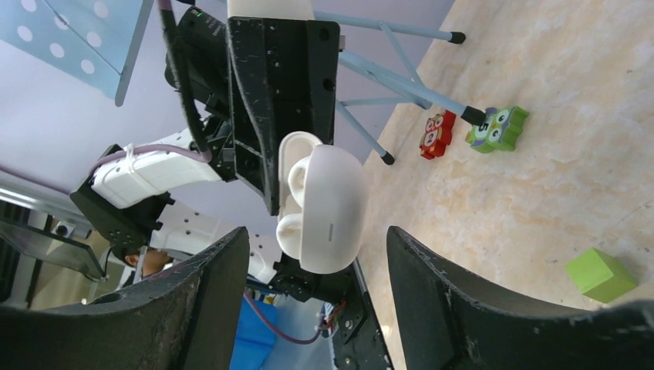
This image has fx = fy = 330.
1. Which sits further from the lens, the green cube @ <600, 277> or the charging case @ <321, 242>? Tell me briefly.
The green cube is deeper.
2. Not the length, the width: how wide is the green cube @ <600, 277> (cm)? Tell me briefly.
Approximately 3.4 centimetres.
